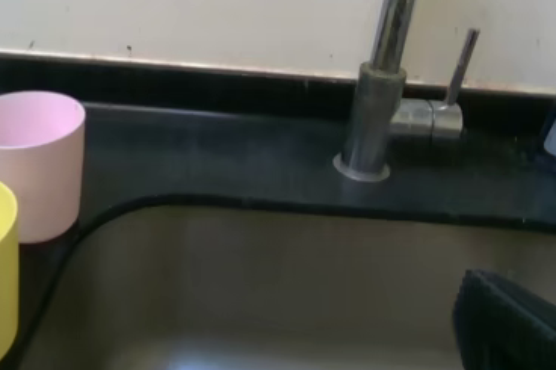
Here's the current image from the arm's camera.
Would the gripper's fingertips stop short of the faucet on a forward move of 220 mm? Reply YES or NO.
YES.
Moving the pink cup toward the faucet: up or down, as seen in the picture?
Up.
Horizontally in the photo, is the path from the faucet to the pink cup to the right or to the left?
Left.
